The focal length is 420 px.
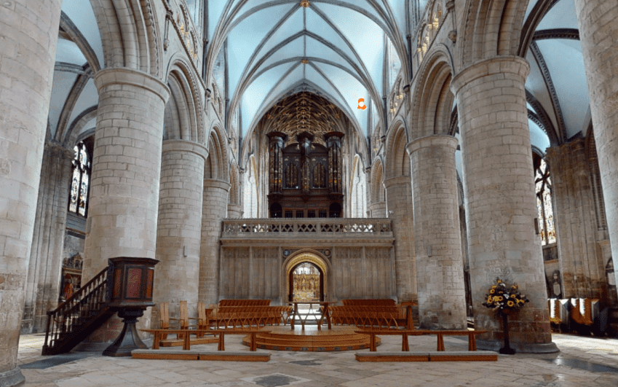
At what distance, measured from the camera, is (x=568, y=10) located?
13.1 metres

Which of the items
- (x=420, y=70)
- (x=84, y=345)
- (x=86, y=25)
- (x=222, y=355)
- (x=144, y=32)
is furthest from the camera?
(x=420, y=70)

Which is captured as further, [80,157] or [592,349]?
[80,157]

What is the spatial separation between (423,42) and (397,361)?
11470 millimetres

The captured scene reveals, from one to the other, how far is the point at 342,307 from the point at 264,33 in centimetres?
1455

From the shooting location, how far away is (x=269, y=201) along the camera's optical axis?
3137 centimetres

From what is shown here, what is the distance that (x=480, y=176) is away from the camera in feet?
29.5

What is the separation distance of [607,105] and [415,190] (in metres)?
9.24

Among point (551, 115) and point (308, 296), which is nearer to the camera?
point (551, 115)

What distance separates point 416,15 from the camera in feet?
52.4

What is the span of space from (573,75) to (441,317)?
10316 mm

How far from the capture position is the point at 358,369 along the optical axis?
5.86 m

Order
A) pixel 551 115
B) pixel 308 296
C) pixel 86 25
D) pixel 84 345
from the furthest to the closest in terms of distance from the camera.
pixel 308 296
pixel 551 115
pixel 86 25
pixel 84 345

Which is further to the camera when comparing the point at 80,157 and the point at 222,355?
the point at 80,157

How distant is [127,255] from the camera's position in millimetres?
8886

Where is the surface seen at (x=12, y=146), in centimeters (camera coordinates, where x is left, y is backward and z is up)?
(345, -497, 55)

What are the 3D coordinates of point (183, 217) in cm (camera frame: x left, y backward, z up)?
(414, -1388, -80)

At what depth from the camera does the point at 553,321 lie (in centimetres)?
1269

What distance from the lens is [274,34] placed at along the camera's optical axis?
2114cm

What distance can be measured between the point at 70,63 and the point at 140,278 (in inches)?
433

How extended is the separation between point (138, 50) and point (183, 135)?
479 centimetres

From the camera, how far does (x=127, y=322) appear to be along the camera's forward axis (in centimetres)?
761

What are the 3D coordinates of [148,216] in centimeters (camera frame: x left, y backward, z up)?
(357, -941, -51)
